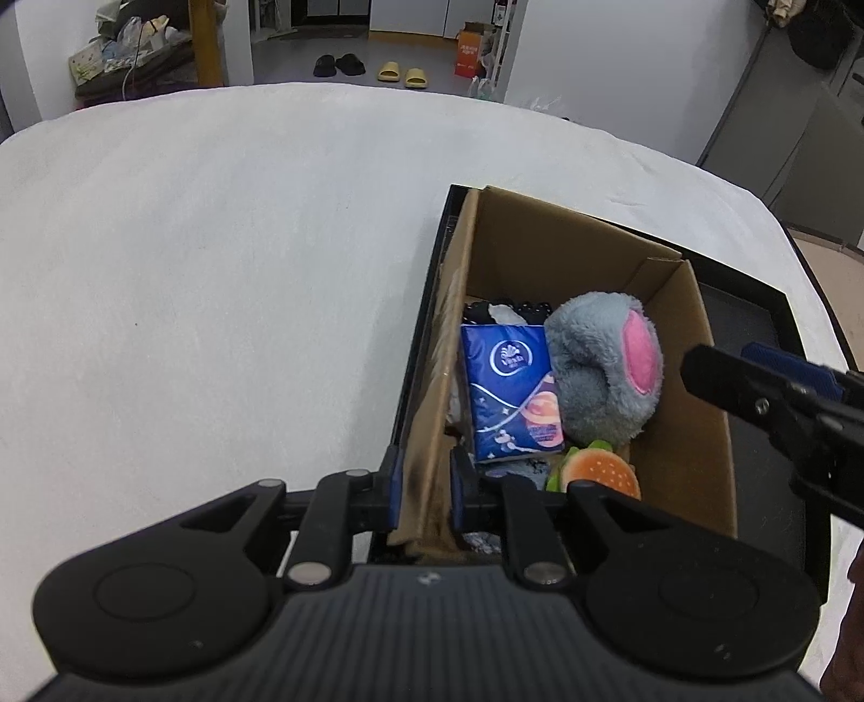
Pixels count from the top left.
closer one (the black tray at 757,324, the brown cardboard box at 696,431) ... The brown cardboard box
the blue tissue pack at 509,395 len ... 6.3 cm
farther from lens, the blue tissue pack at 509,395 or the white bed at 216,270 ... The white bed
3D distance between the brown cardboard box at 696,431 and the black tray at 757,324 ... 25.7 cm
